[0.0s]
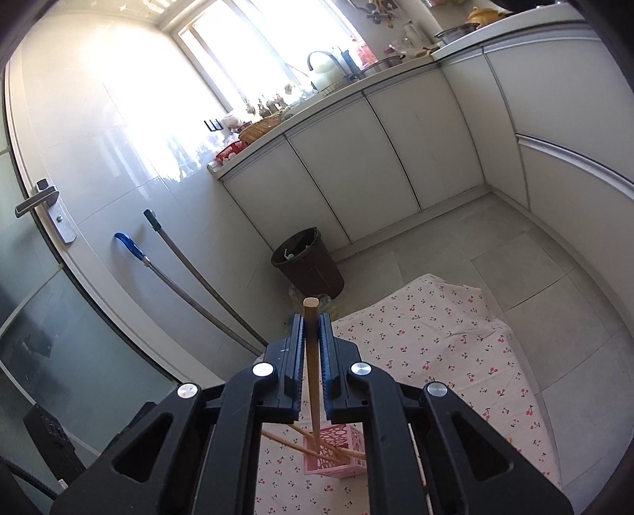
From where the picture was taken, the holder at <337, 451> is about 23.3 centimeters away.
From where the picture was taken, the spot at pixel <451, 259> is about 89.9 centimeters away.
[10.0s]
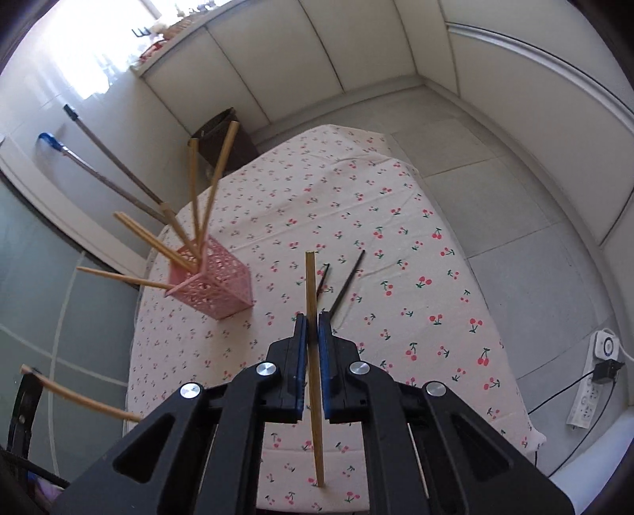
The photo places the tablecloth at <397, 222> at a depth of 30.1 centimeters.
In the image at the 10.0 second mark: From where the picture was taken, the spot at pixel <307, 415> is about 22.3 centimeters away.
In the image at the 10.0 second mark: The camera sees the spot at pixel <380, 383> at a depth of 7.1 centimeters.
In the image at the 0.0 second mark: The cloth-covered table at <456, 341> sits 37.8 centimeters from the camera.
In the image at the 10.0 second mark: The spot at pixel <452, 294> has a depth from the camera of 22.5 centimeters.
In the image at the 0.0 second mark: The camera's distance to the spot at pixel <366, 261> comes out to 122.9 centimeters.
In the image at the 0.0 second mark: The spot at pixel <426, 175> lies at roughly 102.2 centimeters from the camera.
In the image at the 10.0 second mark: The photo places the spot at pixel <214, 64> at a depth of 76.8 centimeters.
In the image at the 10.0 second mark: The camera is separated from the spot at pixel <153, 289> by 47.1 centimeters.
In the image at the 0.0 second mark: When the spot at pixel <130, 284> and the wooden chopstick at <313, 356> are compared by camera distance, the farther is the spot at pixel <130, 284>.
